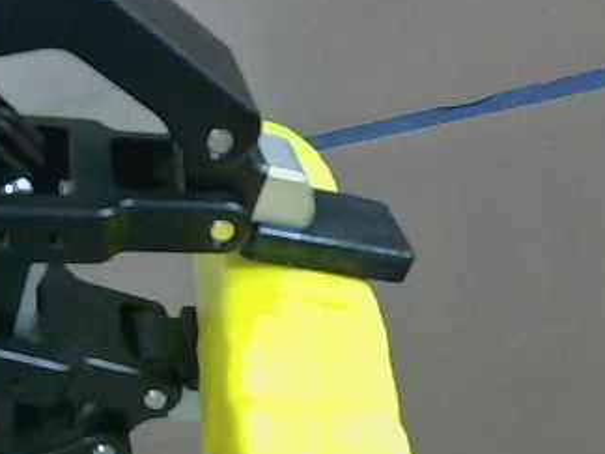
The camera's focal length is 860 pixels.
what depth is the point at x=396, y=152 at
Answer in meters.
~0.453 meters
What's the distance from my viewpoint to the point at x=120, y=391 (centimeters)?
~16.8 centimeters
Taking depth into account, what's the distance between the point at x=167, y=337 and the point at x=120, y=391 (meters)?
~0.017 meters
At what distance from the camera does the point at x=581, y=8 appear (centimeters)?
~42.4 centimeters
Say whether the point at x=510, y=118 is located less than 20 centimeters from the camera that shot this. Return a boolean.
false
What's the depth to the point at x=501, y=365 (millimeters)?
~384 millimeters
